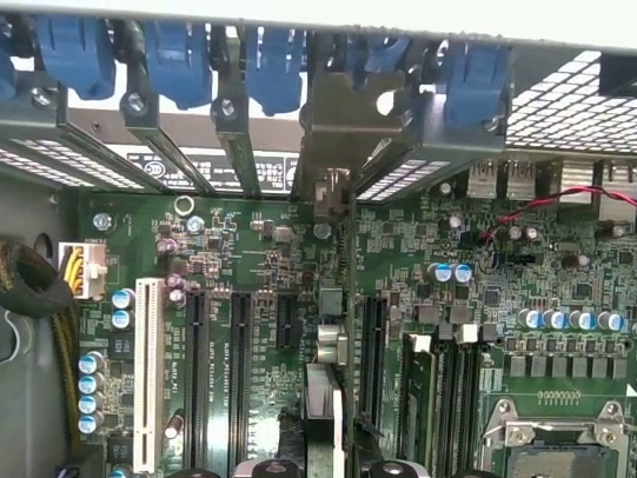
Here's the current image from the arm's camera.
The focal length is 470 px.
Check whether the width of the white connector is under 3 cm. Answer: yes
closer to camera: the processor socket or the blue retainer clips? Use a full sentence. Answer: In this photo, of the processor socket and the blue retainer clips, the one closer to the camera is the blue retainer clips.
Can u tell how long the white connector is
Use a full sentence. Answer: The longest measurement of the white connector is around 8.5 cm.
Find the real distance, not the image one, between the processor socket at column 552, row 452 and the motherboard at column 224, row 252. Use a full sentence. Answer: As the crow flies, the processor socket to the motherboard is 18.7 cm.
